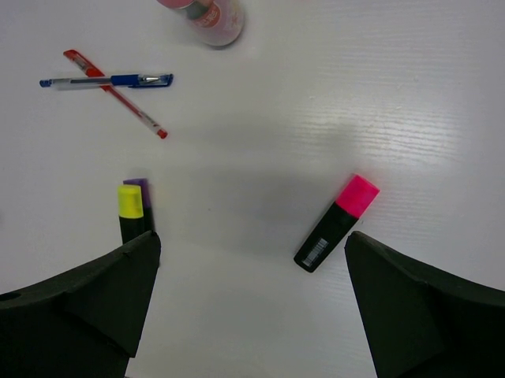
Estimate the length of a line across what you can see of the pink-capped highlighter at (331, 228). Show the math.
Actual size ≈ 10.4 cm
Edges: (302, 267), (368, 180)
Apparent size = √((368 − 302)² + (267 − 180)²) = 109 px
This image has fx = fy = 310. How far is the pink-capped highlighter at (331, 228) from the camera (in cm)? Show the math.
Distance = focal length × actual size ÷ apparent size = 310 × 10.4 ÷ 109 = 29.6 cm
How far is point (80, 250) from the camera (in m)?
0.385
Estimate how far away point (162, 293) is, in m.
0.366
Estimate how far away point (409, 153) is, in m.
0.275
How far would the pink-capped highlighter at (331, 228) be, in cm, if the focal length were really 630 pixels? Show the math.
Distance = focal length × actual size ÷ apparent size = 630 × 10.4 ÷ 109 = 60.1 cm
